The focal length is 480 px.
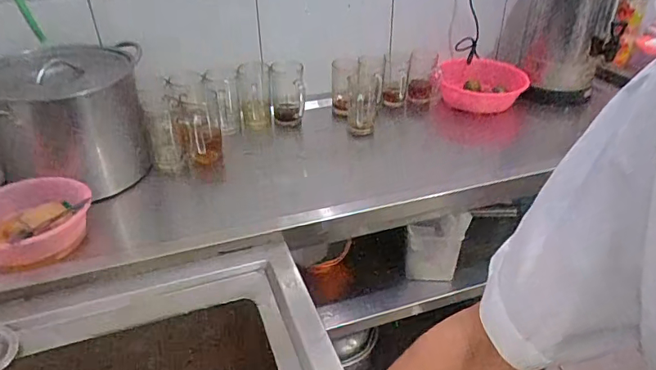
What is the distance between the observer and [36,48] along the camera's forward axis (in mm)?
955

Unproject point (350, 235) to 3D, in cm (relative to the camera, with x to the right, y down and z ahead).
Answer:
(4.7, 10.6, 100.2)

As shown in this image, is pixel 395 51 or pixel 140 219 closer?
pixel 140 219

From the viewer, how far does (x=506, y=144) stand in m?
1.465

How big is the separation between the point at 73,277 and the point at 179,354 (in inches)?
8.74

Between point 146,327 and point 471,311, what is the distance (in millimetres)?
584

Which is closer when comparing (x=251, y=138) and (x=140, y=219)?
(x=140, y=219)

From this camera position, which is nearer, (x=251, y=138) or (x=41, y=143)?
(x=41, y=143)

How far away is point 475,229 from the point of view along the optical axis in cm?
120.3

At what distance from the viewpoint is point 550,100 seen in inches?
57.22

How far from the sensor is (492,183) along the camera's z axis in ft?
3.517

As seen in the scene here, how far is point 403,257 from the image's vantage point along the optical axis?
1.162 m

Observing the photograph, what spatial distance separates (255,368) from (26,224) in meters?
0.499

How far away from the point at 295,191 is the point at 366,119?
288 mm

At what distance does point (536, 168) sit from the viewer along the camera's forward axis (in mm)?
1100

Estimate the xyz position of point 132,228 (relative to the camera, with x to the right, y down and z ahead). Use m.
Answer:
(-0.447, 0.100, 1.090)

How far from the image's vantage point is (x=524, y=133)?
4.826ft

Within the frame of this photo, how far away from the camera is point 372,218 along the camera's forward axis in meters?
1.006

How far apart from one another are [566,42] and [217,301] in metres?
1.221

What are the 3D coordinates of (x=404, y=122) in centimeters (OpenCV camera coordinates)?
(21.7, -17.8, 135.7)

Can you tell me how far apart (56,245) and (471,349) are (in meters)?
0.743

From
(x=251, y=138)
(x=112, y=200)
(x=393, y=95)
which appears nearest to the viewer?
(x=112, y=200)

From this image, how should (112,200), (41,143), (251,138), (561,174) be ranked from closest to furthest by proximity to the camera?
(561,174) < (41,143) < (112,200) < (251,138)
